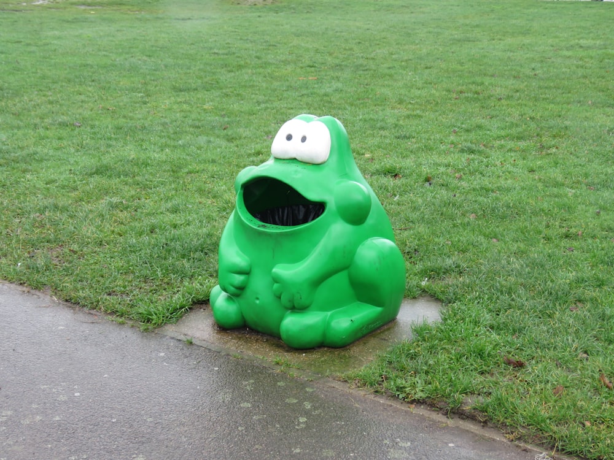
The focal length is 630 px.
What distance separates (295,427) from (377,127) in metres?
6.70

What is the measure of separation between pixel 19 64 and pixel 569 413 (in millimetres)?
13853

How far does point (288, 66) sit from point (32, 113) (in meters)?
6.18

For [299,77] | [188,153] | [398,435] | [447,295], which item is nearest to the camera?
[398,435]

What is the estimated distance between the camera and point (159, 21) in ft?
74.0

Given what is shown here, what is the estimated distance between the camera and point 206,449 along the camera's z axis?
284 centimetres

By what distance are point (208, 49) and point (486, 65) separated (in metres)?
6.96

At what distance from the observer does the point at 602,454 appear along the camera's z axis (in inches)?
107

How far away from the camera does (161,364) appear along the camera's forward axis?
3.55 metres

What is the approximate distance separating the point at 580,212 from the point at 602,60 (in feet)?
33.8

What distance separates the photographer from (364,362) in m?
3.52

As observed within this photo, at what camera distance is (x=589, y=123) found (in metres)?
9.16

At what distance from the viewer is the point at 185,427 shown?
9.86 ft

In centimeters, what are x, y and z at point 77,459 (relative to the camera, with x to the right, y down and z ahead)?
(-101, 101, 278)

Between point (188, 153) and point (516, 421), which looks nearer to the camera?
point (516, 421)

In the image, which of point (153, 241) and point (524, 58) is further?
point (524, 58)

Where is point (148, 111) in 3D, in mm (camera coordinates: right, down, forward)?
(-2507, -1874, 10023)

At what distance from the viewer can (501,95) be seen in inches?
436

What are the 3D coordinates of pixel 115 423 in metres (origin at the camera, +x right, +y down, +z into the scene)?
(-0.92, 0.93, 3.04)

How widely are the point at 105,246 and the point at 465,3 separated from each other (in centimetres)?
2497

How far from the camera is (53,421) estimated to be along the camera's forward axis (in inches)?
120

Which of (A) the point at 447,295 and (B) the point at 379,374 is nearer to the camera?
(B) the point at 379,374

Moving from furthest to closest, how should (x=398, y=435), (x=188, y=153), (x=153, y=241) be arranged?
(x=188, y=153)
(x=153, y=241)
(x=398, y=435)
